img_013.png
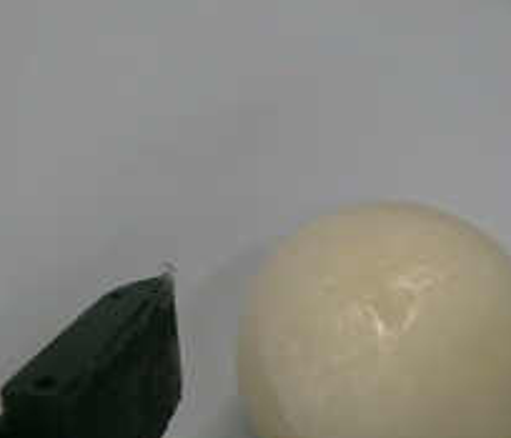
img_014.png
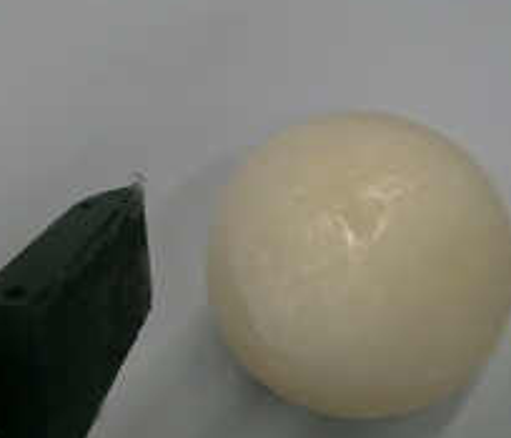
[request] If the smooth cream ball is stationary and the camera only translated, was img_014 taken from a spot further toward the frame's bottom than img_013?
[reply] yes
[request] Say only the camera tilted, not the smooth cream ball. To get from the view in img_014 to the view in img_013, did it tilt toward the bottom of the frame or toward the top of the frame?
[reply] toward the top of the frame
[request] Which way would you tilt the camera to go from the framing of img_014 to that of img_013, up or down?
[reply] up
